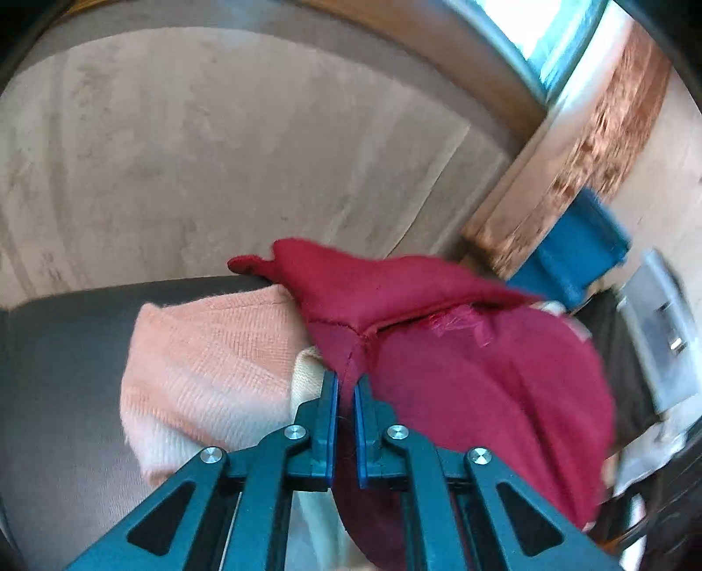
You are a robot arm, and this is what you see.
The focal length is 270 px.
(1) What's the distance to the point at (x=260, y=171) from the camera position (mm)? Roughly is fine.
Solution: 371 mm
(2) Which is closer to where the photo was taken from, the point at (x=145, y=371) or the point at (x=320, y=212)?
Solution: the point at (x=145, y=371)
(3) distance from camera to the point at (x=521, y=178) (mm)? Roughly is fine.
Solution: 467 mm
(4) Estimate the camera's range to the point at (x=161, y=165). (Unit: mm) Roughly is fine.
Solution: 275 mm
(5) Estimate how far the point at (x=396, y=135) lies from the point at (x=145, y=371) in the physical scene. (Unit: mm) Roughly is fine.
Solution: 496 mm
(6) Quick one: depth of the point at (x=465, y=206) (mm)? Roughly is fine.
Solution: 658 mm
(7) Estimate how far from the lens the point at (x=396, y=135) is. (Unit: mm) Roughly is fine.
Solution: 412 mm
